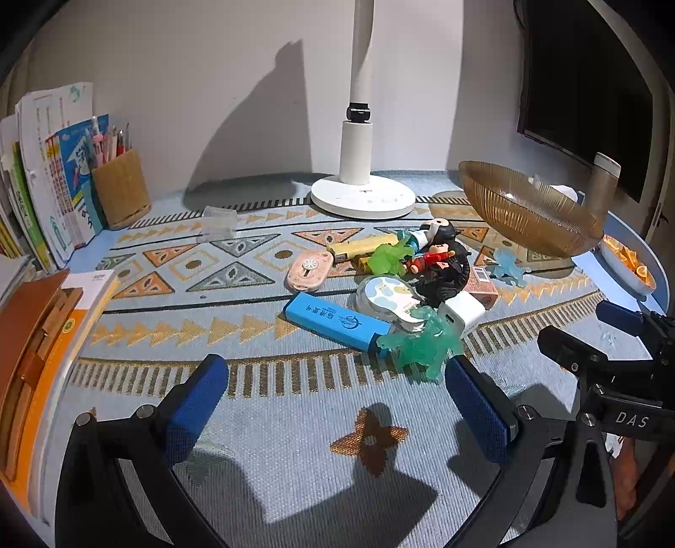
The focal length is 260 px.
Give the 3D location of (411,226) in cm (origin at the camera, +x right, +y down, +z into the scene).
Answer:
(10.1, -7.2, 32.6)

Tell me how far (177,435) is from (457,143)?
0.581 meters

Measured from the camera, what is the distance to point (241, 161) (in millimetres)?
408

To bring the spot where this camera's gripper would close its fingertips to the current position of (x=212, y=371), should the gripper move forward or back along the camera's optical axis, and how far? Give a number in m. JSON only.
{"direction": "back", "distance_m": 0.038}

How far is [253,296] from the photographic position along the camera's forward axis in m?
0.216

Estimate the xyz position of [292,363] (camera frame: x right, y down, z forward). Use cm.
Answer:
(-2.8, 5.5, 16.6)

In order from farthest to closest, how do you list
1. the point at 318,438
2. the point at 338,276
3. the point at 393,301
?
the point at 338,276
the point at 393,301
the point at 318,438

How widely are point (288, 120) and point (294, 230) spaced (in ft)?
0.744

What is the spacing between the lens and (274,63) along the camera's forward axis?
304 mm

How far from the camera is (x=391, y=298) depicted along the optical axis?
0.195 m

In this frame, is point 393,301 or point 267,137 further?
point 267,137

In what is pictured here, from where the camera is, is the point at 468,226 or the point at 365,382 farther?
the point at 468,226

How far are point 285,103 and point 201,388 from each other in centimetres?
43.5

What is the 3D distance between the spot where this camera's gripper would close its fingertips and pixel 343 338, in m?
0.047

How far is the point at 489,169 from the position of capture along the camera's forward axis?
1.288ft

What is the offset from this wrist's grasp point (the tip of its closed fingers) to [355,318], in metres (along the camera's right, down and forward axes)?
(0.016, -0.008, 0.053)

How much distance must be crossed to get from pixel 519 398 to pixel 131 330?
1.043ft

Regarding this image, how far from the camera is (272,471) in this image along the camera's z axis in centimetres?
11.0

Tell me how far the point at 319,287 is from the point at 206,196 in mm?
313

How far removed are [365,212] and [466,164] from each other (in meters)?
0.224

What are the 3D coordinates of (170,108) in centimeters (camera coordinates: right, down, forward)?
(-28.7, -30.1, 31.0)

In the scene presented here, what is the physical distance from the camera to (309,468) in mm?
113

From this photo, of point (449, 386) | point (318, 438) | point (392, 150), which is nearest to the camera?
point (449, 386)

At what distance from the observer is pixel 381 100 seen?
37.1cm

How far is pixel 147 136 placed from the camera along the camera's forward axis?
32.7 centimetres

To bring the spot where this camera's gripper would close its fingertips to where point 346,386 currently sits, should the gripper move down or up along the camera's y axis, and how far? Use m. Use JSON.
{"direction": "down", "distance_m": 0.032}

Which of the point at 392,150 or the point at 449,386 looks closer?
the point at 449,386
